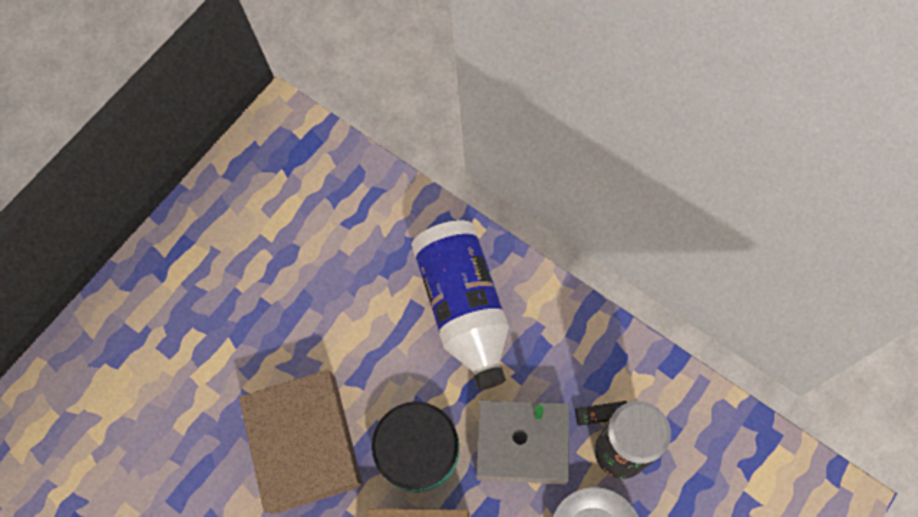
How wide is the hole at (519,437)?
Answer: 1.5 cm
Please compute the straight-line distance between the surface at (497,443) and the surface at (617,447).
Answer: 13.9 cm
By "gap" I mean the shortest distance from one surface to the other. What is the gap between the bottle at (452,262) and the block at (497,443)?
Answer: 1.2 cm
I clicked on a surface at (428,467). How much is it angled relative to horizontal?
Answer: 0°
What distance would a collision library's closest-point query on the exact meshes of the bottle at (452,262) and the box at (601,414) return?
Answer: 7.6 cm
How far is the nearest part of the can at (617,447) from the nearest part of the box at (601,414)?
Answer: 0.5 cm
